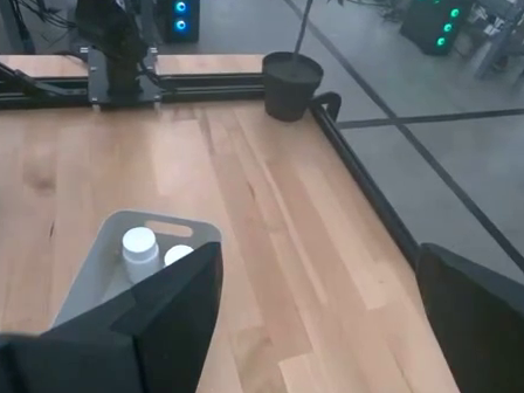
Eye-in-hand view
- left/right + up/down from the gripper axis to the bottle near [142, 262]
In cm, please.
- Left by 17.8 cm, down by 16.4 cm.
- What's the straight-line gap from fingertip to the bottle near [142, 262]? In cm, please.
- 37.9 cm.
